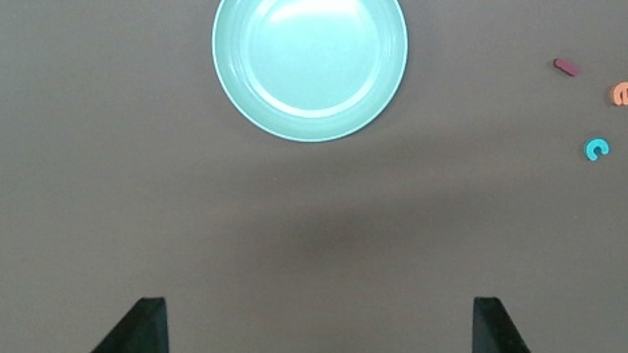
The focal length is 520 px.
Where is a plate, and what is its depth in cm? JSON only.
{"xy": [310, 27], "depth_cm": 54.1}
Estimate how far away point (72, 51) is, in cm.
54.6
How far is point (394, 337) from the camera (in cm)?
59.3
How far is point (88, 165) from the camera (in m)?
0.56
